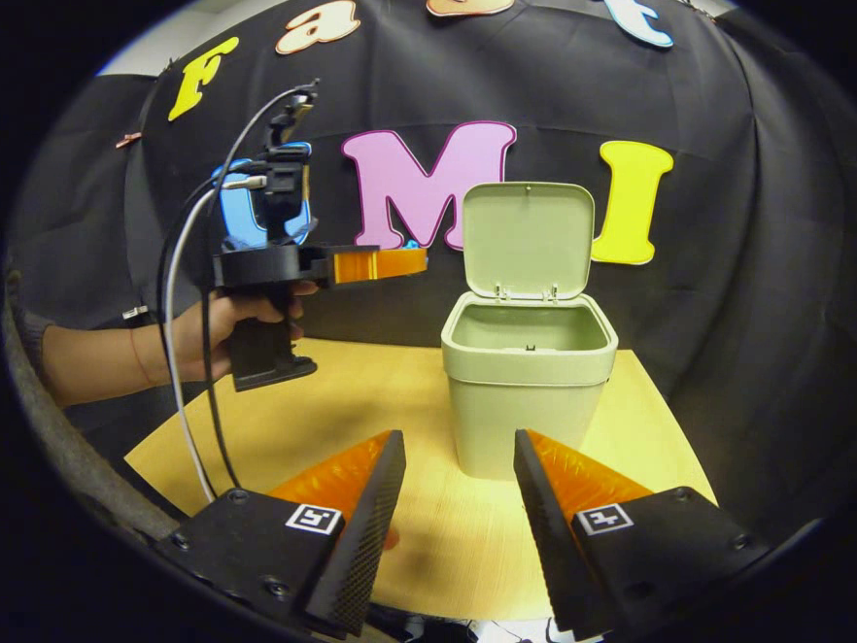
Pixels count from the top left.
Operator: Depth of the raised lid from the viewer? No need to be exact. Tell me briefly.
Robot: Roughly 43 centimetres from the viewpoint.
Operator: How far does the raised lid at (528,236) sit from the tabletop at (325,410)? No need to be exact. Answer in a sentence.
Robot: It's about 55 centimetres.
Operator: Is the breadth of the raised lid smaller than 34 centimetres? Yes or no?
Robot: Yes
